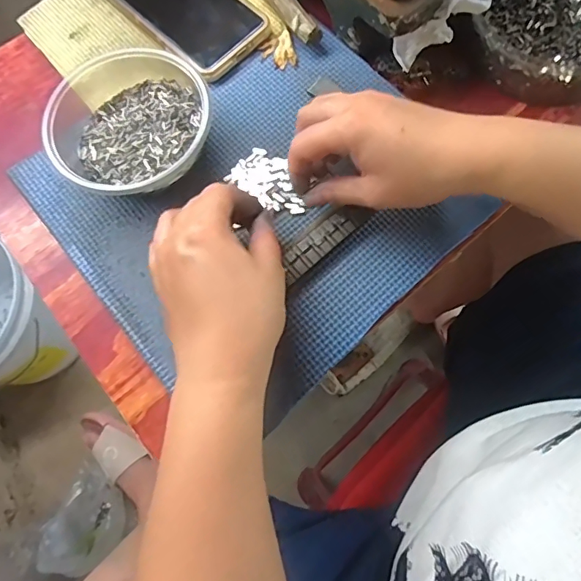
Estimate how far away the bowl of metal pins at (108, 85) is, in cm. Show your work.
Endpoints: (41, 122), (210, 122)
Real span ≈ 12.5 cm
Span in pixels = 210 - 41 = 169 px
Focal length ≈ 480 px
Depth = focal length × real span / span in pixels = 480 × 12.5 / 169 = 35.5 cm
